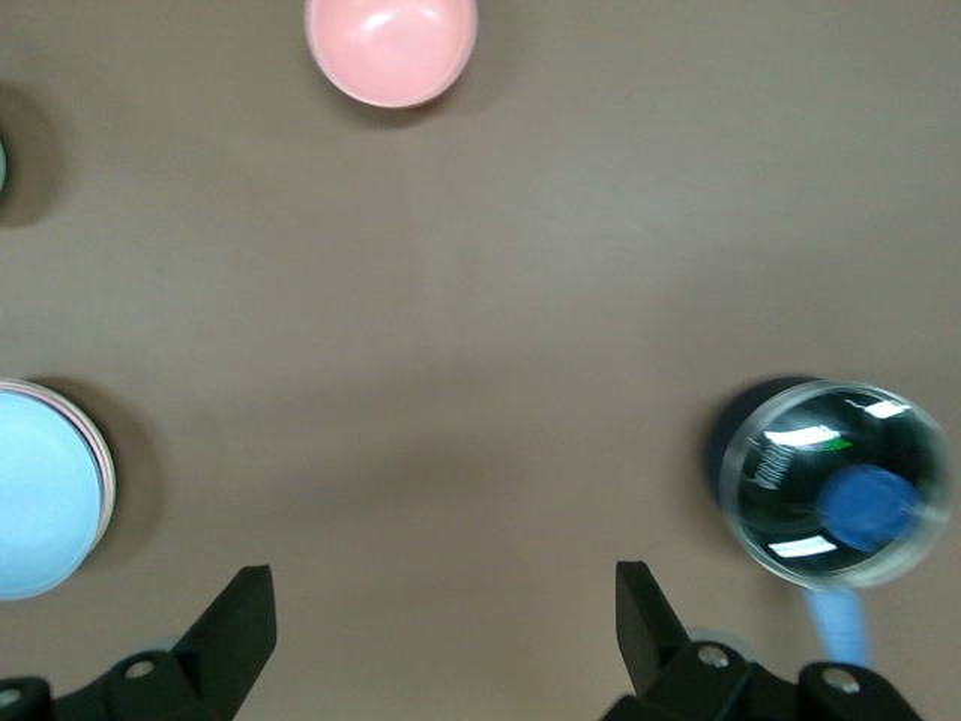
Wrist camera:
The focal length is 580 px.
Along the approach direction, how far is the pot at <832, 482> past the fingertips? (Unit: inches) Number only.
11.3
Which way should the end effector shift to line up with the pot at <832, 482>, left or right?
right
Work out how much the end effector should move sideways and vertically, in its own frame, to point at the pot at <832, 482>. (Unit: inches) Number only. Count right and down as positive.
[11.5, 2.8]
